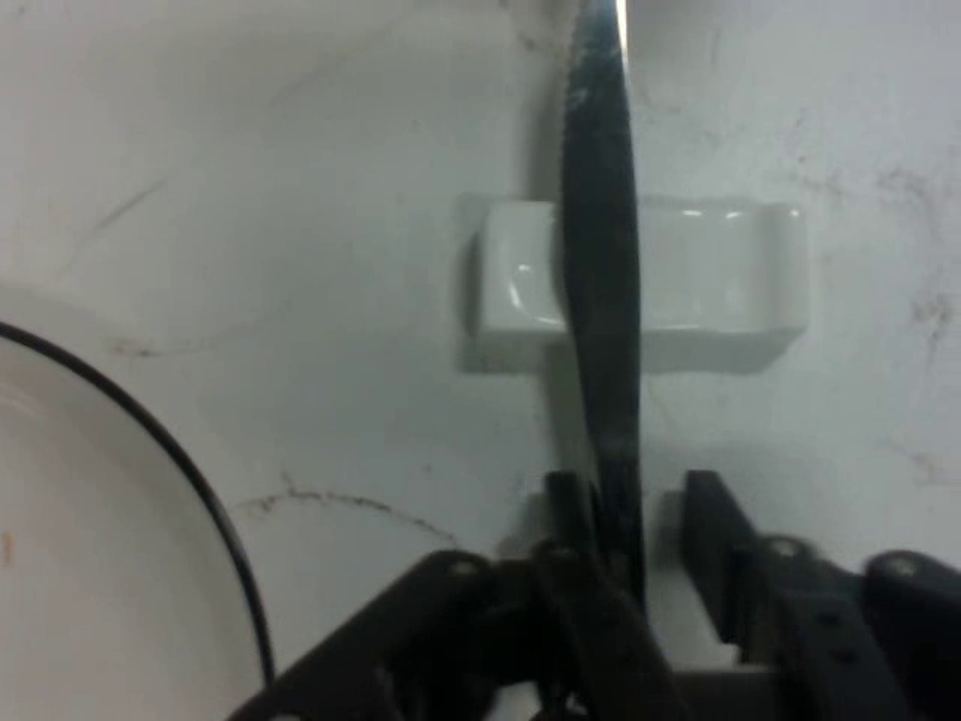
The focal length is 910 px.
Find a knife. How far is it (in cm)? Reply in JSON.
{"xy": [601, 271], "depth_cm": 19.6}
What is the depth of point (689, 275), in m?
0.20
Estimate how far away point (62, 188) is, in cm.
22.2
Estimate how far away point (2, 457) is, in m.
0.21
